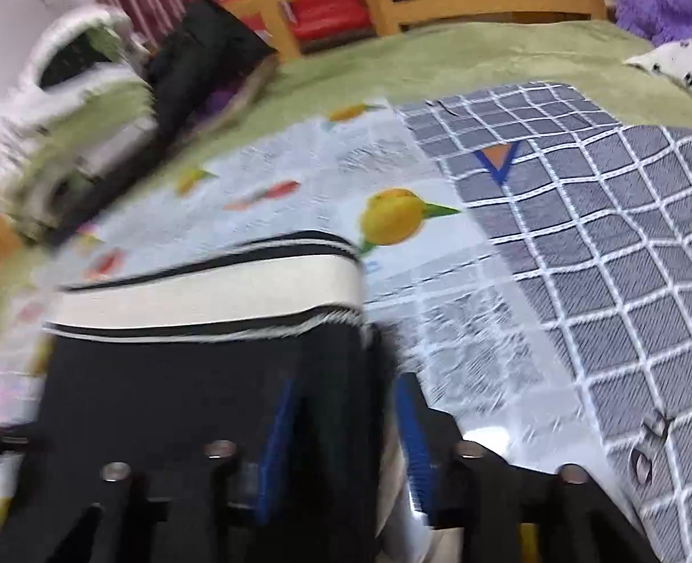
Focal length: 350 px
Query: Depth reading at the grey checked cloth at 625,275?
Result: Depth: 6.9 inches.
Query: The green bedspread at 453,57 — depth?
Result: 22.1 inches from the camera.
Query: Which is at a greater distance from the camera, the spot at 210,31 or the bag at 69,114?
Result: The spot at 210,31 is the farther one.
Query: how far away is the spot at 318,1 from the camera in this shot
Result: It's roughly 56.7 inches from the lens.
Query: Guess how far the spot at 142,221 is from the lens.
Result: Looks like 17.8 inches.
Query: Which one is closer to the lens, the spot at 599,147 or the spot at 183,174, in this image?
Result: I'd say the spot at 599,147.
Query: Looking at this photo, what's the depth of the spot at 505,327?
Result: The depth is 7.3 inches.
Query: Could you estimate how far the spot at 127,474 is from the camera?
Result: That's 2.4 inches.
